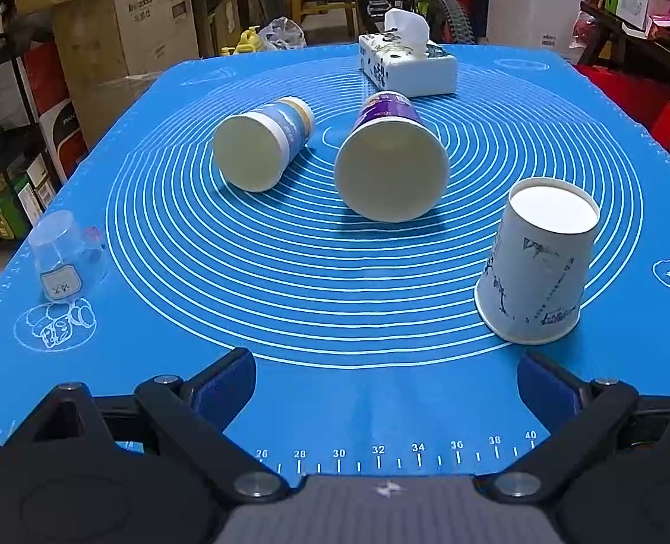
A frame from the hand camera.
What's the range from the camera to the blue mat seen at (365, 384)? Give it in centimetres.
23.8 centimetres.

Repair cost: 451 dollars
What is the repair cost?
451 dollars

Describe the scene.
A gripper faces a table covered by a blue mat printed with white curved lines. Several cups and a tissue box sit on the mat. Cardboard boxes and other clutter fill the background.

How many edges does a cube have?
A cube has 12 edges.

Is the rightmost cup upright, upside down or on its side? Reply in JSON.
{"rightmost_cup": "upside down"}

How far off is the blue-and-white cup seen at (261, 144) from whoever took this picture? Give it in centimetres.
34.4 centimetres.

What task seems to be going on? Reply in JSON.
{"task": "picking up or arranging cups on a table"}

